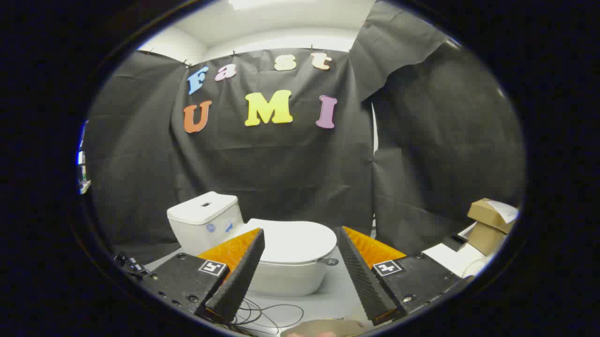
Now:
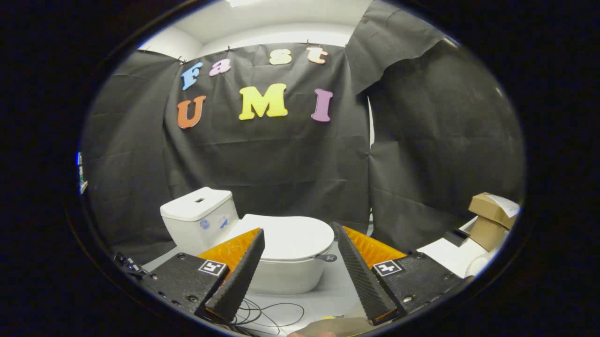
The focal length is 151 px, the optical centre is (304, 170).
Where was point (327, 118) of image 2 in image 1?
[331, 124]
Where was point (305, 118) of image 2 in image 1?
[310, 125]
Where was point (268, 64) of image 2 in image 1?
[273, 70]
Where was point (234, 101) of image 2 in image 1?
[239, 107]
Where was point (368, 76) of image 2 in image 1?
[372, 82]
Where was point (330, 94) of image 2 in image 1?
[334, 101]
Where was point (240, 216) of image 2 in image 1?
[245, 220]
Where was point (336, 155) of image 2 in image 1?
[341, 161]
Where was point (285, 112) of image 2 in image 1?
[290, 119]
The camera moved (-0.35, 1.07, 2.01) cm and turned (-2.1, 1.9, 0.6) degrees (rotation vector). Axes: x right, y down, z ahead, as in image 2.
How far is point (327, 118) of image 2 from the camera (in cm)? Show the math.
Same point in image 1: (331, 124)
Lens distortion: too large to triangulate
Estimated depth ≈ 113.9 cm
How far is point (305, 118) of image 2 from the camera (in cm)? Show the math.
Same point in image 1: (310, 125)
Lens distortion: too large to triangulate
Estimated depth ≈ 114.6 cm
